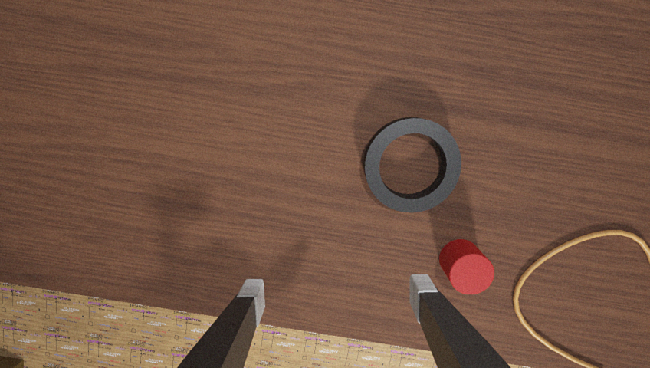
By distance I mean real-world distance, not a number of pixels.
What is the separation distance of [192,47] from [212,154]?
12.3 cm

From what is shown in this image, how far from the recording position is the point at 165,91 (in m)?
0.447

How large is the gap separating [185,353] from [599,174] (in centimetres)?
137.2

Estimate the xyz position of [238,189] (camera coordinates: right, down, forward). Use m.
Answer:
(-0.107, 0.007, 0.472)

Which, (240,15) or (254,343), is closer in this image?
(240,15)

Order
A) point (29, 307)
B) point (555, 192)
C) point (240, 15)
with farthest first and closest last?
point (29, 307), point (555, 192), point (240, 15)

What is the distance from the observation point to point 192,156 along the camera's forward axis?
0.464 metres

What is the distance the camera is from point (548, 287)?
49.2 cm

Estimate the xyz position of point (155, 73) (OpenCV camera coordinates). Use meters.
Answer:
(-0.195, -0.128, 0.443)

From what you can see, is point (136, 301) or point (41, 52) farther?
point (136, 301)

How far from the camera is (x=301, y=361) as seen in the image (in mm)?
1364

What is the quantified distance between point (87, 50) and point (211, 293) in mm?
327

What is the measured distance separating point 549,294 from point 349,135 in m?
0.329

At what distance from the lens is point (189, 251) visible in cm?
49.2

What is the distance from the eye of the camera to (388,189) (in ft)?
1.452

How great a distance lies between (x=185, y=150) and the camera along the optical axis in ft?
1.517

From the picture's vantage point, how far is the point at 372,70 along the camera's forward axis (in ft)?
1.431
